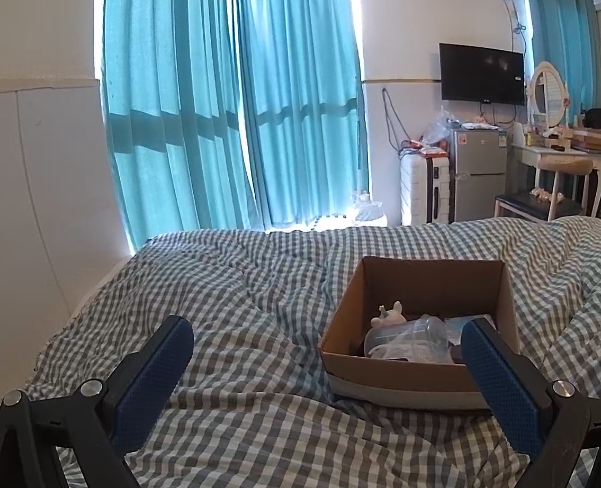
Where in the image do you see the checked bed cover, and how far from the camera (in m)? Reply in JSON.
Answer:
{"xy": [260, 435], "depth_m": 0.267}

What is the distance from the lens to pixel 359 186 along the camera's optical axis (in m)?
2.544

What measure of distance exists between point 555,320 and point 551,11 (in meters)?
2.928

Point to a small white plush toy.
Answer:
(391,320)

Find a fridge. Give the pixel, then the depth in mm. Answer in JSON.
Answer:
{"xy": [479, 174], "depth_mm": 1913}

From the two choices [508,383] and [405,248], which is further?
[405,248]

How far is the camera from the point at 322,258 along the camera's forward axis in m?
0.731

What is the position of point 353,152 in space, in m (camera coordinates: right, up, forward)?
(0.414, 0.718, 2.463)

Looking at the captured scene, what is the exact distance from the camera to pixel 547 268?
52.4 cm

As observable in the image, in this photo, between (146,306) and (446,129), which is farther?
(446,129)

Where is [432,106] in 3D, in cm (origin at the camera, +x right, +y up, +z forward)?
(96.9, 101.8, 211.7)

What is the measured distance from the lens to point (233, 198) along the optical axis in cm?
202.2

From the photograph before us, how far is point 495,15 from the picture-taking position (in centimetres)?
174.5

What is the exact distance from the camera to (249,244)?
82.7 cm

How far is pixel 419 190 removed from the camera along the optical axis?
6.551 ft

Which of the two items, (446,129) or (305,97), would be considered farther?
(305,97)

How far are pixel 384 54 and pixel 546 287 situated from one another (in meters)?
2.176

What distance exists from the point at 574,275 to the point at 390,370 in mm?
455

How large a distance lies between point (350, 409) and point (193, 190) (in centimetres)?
147.9

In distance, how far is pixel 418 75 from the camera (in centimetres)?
206.1

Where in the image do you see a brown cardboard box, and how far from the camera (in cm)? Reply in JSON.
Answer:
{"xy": [508, 308], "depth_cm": 34.7}
